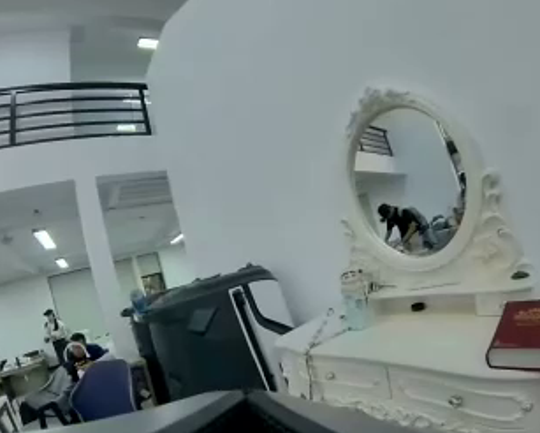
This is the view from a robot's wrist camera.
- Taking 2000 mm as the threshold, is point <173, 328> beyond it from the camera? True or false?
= false
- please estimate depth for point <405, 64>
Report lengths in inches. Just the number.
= 34.5
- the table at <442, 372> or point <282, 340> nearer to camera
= table at <442, 372>
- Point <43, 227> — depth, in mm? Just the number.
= 2987
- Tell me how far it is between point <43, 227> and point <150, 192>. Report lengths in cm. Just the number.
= 165.7
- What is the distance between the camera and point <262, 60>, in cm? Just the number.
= 142.5
